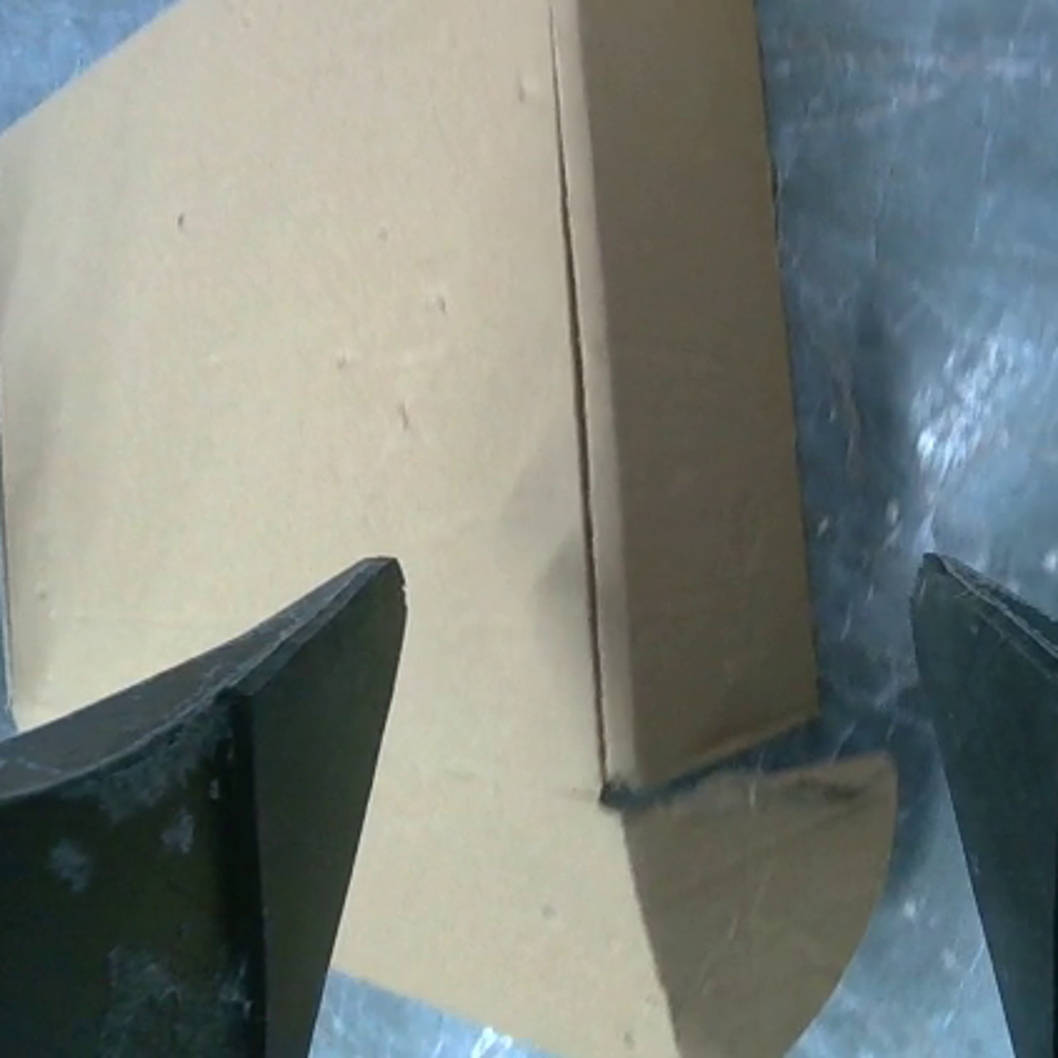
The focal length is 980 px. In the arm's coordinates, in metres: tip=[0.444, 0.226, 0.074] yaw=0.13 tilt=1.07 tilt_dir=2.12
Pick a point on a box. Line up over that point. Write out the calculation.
Box: pixel (386, 258)
Where the gripper would land: (837, 558)
Offset right in the picture ≈ -0.063 m
Offset up in the picture ≈ 0.059 m
Picture right, in the arm's axes = (cos(yaw), sin(yaw)) = (cos(0.13), sin(0.13)) = (0.992, 0.130)
Picture up, in the arm's axes = (-sin(yaw), cos(yaw)) = (-0.130, 0.992)
Move = offset right × picture right + offset up × picture up = -0.063 × (0.992, 0.130) + 0.059 × (-0.130, 0.992) = (-0.070, 0.050) m
New position = tip + move = (0.444, 0.226) + (-0.070, 0.050) = (0.374, 0.276) m
Distance to move = √((-0.070)² + 0.050²) = 0.086 m
Already lined up (within 0.02 m)? 0.086 ≥ 0.02, so no
